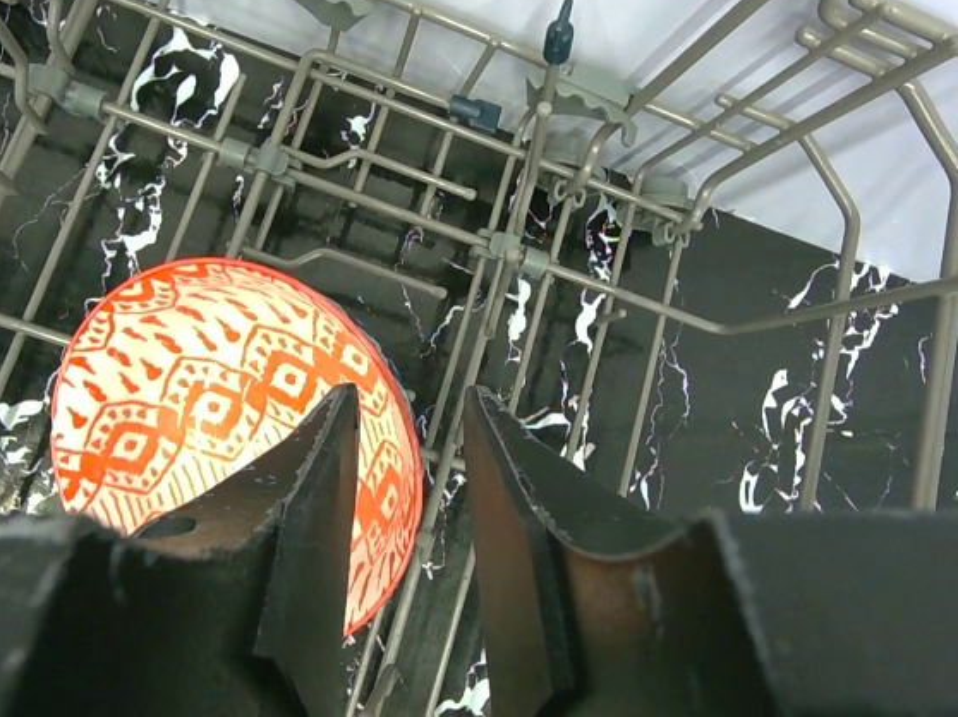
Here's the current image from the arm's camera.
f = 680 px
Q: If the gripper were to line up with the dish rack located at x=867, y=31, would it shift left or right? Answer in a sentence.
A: Relative to my fingers, the dish rack is on my right.
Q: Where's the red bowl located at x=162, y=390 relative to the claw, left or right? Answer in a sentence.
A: Compared with the jaws, the red bowl is off to the left.
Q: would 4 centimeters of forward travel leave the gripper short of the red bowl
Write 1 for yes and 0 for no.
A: 0
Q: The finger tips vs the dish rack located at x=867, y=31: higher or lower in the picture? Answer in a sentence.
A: The finger tips are lower in the picture.
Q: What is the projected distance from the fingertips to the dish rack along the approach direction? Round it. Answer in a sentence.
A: The gripper's remaining advance to be level with the dish rack is 10 centimeters.
